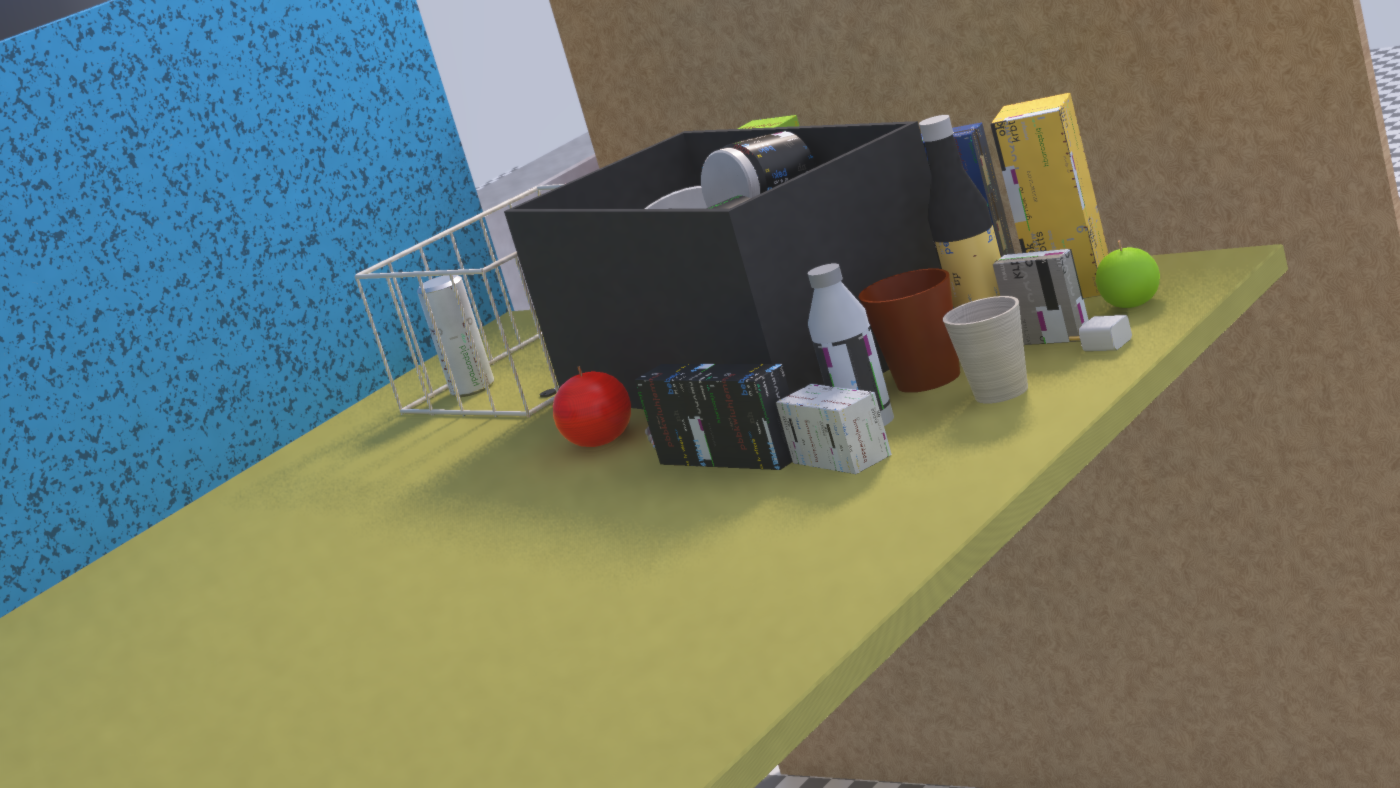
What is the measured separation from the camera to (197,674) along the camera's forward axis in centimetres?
210.0

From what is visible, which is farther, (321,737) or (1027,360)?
(1027,360)

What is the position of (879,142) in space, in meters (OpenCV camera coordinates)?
(0.177, -0.249, 2.347)

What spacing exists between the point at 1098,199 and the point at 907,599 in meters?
1.119

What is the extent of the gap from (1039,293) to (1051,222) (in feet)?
0.431

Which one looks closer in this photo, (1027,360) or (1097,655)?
(1027,360)

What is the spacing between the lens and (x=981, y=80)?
284.9 centimetres

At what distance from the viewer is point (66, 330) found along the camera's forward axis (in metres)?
2.499

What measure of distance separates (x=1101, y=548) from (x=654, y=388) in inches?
38.30

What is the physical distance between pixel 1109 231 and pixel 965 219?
0.576m

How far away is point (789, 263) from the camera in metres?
2.284

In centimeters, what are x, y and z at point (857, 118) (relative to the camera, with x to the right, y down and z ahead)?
(19.7, -34.5, 297.0)

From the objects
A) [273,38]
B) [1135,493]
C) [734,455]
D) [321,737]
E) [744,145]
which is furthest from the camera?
[1135,493]

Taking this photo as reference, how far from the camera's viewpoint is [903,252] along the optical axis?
2376mm

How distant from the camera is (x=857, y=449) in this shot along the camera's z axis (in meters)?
2.111

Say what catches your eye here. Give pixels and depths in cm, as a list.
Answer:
- box (1050,183): 238.2 cm

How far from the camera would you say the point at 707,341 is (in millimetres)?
2343

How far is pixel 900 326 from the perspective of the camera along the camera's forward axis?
7.388ft
